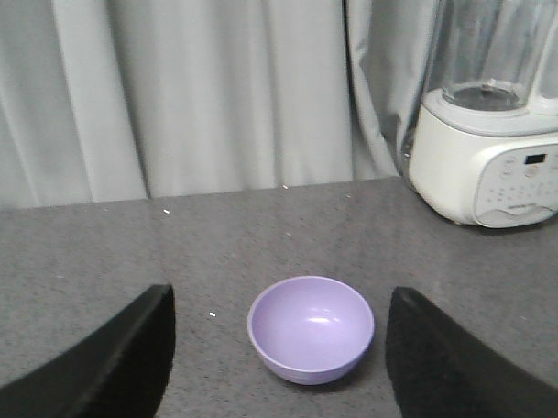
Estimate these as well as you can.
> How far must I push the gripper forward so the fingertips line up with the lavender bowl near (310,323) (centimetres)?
34.7 centimetres
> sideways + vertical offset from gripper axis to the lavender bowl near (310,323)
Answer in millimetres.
35 millimetres to the right, 252 millimetres down
